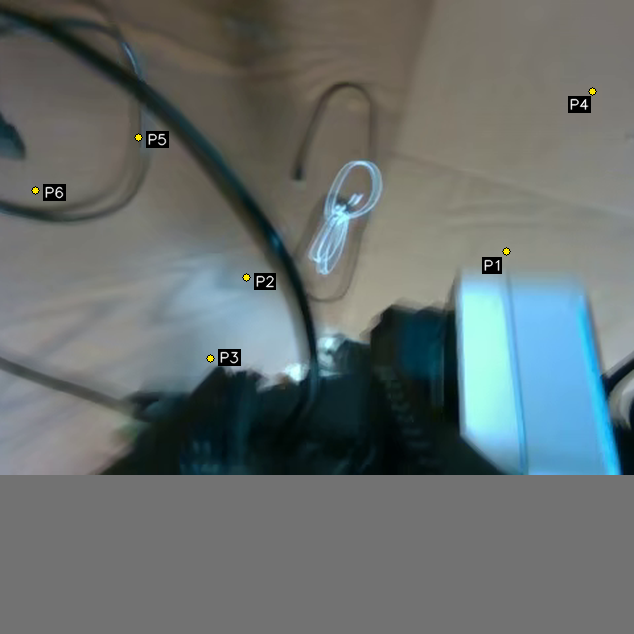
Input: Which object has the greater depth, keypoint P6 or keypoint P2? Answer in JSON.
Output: {"estimate": "keypoint P2"}
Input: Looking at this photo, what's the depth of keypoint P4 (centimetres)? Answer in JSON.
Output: {"estimate_cm": 68.7}
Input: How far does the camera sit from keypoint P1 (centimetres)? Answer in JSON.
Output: {"estimate_cm": 78.1}
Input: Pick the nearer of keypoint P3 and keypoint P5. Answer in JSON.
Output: {"estimate": "keypoint P5"}
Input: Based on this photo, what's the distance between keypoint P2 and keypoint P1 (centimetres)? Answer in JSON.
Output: {"estimate_cm": 50.7}
